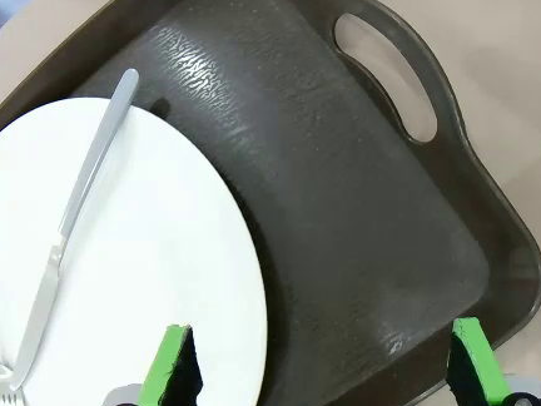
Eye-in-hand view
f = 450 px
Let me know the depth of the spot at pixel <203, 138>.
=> 264 millimetres.
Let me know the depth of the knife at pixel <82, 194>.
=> 251 millimetres.
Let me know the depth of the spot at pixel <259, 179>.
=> 253 millimetres.
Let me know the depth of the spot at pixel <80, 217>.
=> 260 millimetres.
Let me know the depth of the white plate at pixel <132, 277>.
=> 250 millimetres.
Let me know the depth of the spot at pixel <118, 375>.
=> 247 millimetres.
